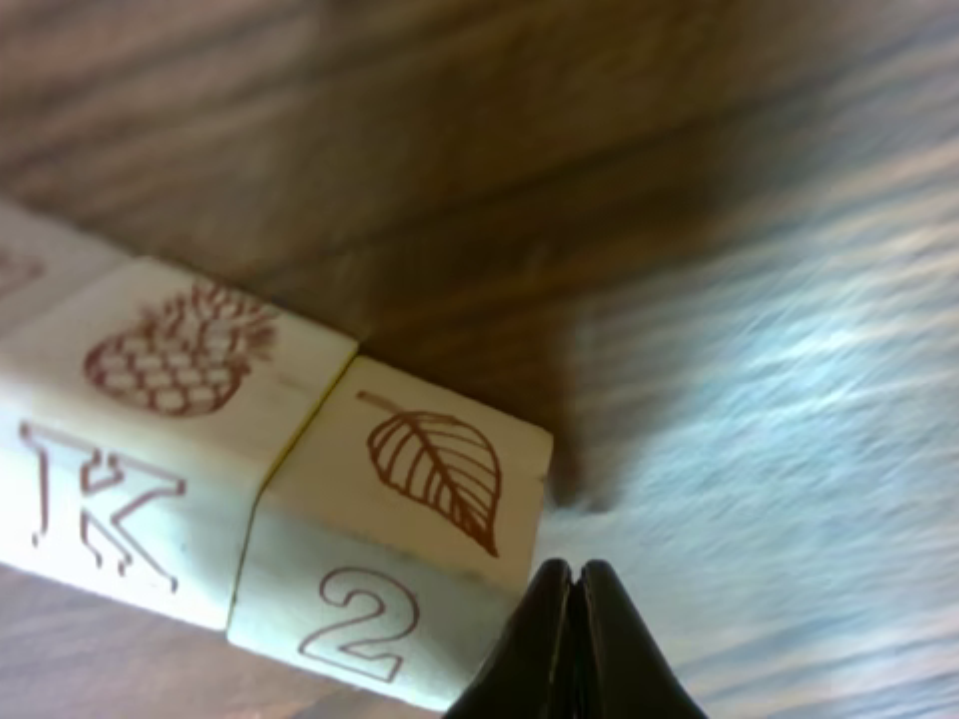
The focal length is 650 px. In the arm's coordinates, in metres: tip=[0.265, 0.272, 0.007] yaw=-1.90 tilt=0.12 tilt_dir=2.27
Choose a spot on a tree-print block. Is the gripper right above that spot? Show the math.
Tree-print block: at (18, 260)
Going straight down, the gripper lands at: (574, 523)
Offset right in the picture ≈ -0.069 m
Offset up in the picture ≈ 0.048 m
Picture right, in the arm's axes = (cos(yaw), sin(yaw)) = (cos(-1.90), sin(-1.90)) = (-0.323, -0.946)
Picture up, in the arm's axes = (-sin(yaw), cos(yaw)) = (0.946, -0.323)
Move = offset right * picture right + offset up * picture up = -0.069 * (-0.323, -0.946) + 0.048 * (0.946, -0.323) = (0.068, 0.050) m
New position = tip + move = (0.265, 0.272) + (0.068, 0.050) = (0.333, 0.322) m
Distance to move = sqrt(0.068^2 + 0.050^2) = 0.084 m
Lined up (within 0.02 m)? 0.084 >= 0.02, so no
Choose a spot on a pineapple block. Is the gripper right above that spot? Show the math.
Pineapple block: at (138, 402)
Going straight down, the gripper lands at: (574, 523)
Offset right in the picture ≈ -0.048 m
Offset up in the picture ≈ 0.038 m
Picture right, in the arm's axes = (cos(yaw), sin(yaw)) = (cos(-1.90), sin(-1.90)) = (-0.323, -0.946)
Picture up, in the arm's axes = (-sin(yaw), cos(yaw)) = (0.946, -0.323)
Move = offset right * picture right + offset up * picture up = -0.048 * (-0.323, -0.946) + 0.038 * (0.946, -0.323) = (0.051, 0.033) m
New position = tip + move = (0.265, 0.272) + (0.051, 0.033) = (0.316, 0.305) m
Distance to move = sqrt(0.051^2 + 0.033^2) = 0.061 m
Lined up (within 0.02 m)? 0.061 >= 0.02, so no
